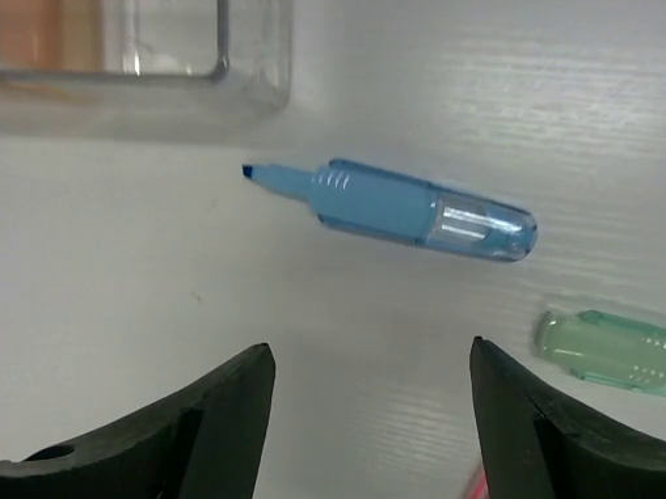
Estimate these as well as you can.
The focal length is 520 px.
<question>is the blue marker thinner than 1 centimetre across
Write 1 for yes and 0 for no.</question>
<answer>0</answer>
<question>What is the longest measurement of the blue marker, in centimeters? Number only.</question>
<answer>12.0</answer>
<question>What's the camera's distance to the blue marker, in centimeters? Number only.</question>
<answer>20.1</answer>
